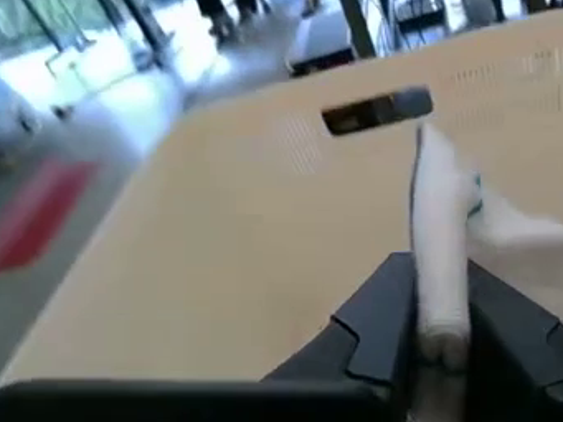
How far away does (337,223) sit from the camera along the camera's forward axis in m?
0.420

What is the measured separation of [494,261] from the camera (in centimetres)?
11.4

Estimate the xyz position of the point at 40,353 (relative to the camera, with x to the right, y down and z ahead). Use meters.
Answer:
(-0.101, 0.061, 0.253)

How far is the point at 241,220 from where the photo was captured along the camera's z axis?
416 mm

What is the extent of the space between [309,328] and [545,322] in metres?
0.401

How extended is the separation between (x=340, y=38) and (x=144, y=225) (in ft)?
5.942

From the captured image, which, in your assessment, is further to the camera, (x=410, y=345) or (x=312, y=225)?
(x=312, y=225)

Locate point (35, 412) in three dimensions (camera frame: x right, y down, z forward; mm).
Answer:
(-16, 13, 39)

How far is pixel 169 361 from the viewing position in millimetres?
317

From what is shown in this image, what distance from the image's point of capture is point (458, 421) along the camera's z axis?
8.3 centimetres

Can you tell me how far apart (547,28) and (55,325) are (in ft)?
1.004

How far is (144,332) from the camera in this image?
30.7 cm

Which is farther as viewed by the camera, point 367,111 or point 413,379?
point 367,111

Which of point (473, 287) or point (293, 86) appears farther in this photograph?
point (293, 86)

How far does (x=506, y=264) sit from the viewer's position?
115 mm

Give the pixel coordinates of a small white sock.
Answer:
[439, 218]

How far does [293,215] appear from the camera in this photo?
1.385 feet

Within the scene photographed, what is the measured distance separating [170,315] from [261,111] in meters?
0.147
